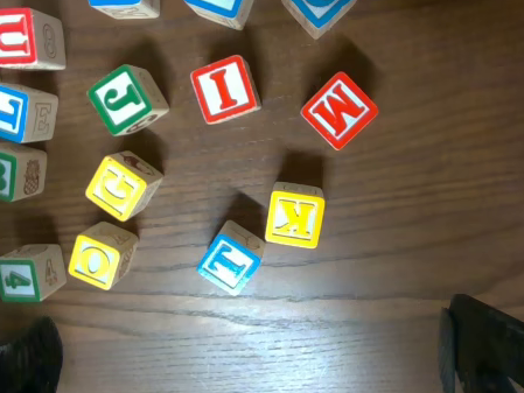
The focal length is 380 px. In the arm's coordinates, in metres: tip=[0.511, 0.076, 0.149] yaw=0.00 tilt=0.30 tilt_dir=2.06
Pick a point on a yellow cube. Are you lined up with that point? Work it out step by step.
Yellow cube: pixel (298, 202)
Spot straight below the gripper: (273, 225)
Gap right in the image ~ 0.014 m
Gap up in the image ~ 0.014 m
Image right, in the arm's axes = (cos(yaw), sin(yaw)) = (cos(0.00), sin(0.00)) = (1.000, 0.000)
Image up, in the arm's axes = (-sin(yaw), cos(yaw)) = (0.000, 1.000)
Move = gap right * image right + gap up * image up = 0.014 * (1.000, 0.000) + 0.014 * (0.000, 1.000) = (0.014, 0.014) m
Target = tip + move = (0.511, 0.076) + (0.014, 0.014) = (0.525, 0.090) m
Distance to move = sqrt(0.014**2 + 0.014**2) = 0.01980 m
Lined up (within 0.02 m)? 0.01980 < 0.02, so yes
